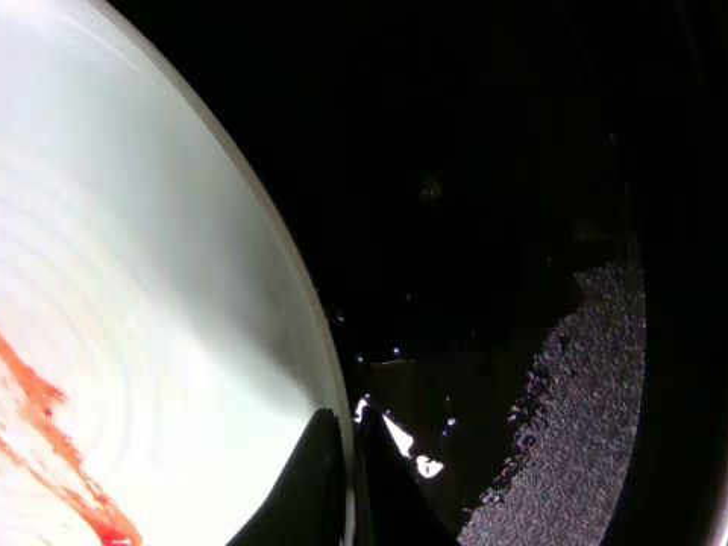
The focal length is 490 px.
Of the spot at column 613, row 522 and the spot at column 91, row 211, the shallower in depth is the spot at column 91, row 211.
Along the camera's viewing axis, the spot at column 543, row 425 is 11.7 cm out.
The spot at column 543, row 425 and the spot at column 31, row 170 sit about 12.8 cm from each other.
